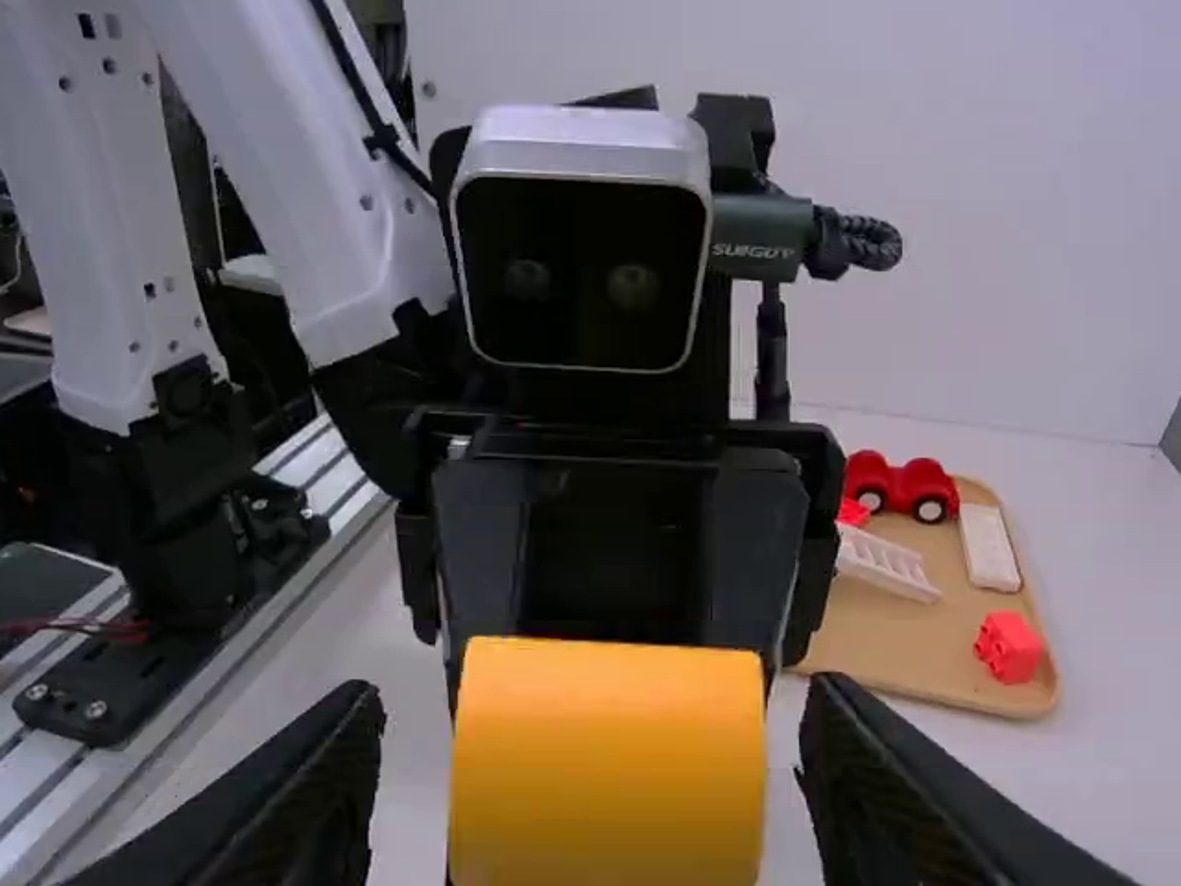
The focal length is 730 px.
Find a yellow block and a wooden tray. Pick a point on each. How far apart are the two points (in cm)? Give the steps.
Yellow block: pixel (613, 757), depth: about 6.9 cm
Wooden tray: pixel (905, 646), depth: about 48.2 cm
Gap across the image: about 23.1 cm
Depth gap = 48.2 - 6.9 = 41.3 cm
Straight-line distance = sqrt(gap across the image^2 + depth gap^2) = sqrt(23.1^2 + 41.3^2) = 47.3 cm
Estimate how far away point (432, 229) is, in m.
0.260
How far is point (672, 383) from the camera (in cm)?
15.5
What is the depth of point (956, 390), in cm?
74.3
